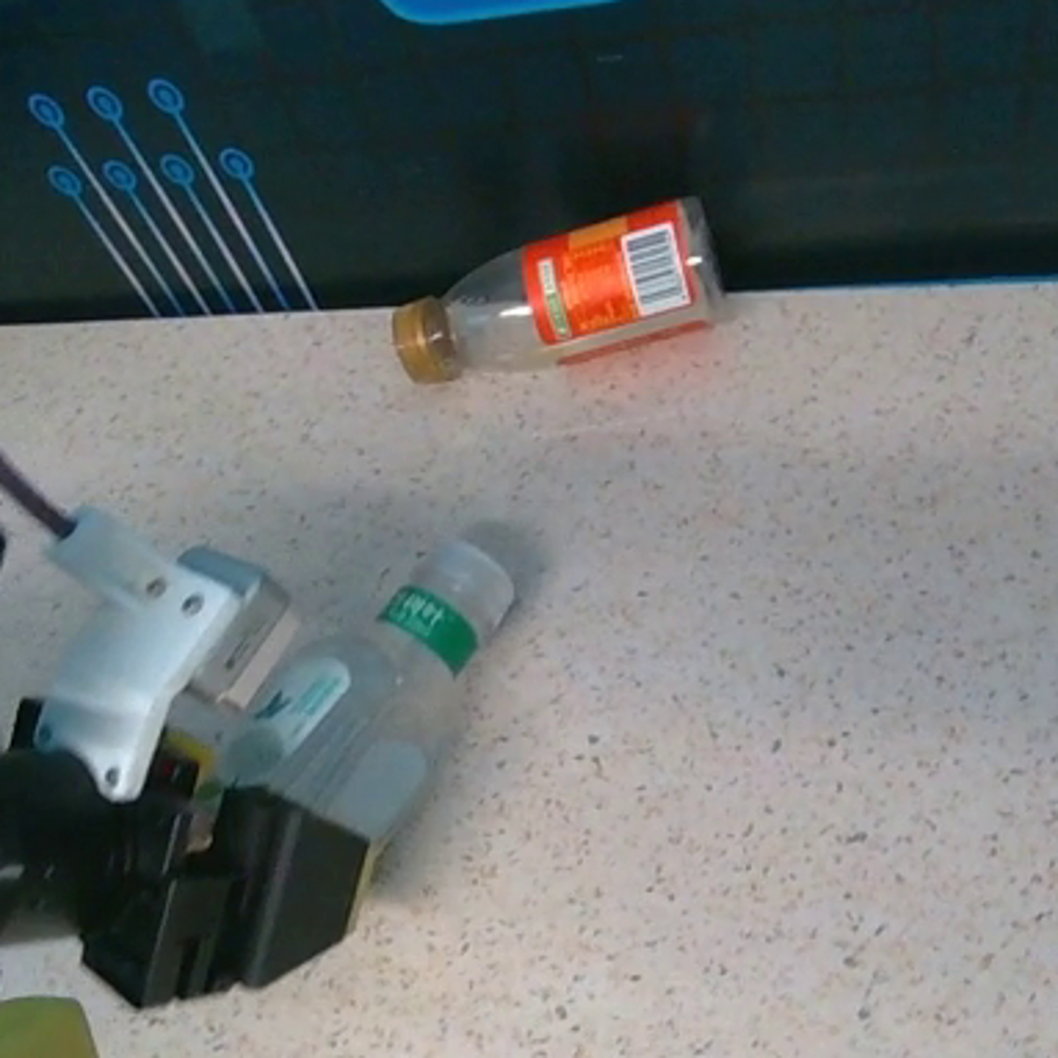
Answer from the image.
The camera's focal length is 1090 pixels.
If I poke the right side of the bottle seen at (x=625, y=280), as seen in the image, does it move closer to the brown cap seen at (x=424, y=332)?
Answer: yes
Does a push to the left in the image carry the brown cap seen at (x=424, y=332) away from or toward the bottle seen at (x=625, y=280)?
Answer: away from
